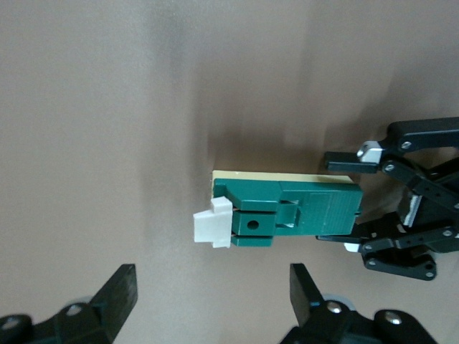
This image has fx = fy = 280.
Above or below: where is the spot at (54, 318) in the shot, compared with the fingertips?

below

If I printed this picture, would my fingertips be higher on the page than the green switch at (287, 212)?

no

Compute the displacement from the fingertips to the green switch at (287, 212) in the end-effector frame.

5.4 cm right, 2.4 cm up, 5.0 cm forward

